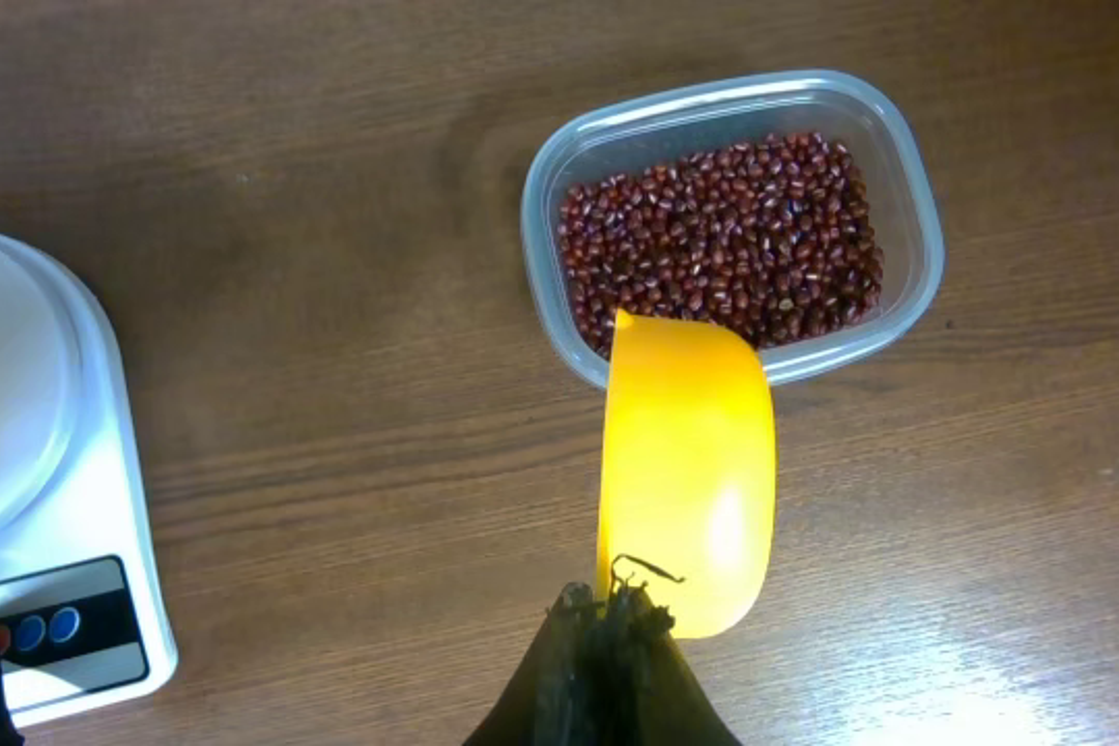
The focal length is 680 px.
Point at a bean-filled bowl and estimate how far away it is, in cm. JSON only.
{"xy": [730, 206], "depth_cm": 29.5}
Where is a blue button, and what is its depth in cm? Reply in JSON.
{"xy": [67, 620], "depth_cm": 28.3}
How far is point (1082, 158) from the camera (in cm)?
35.4
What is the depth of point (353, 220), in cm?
33.2
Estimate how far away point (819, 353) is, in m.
0.256
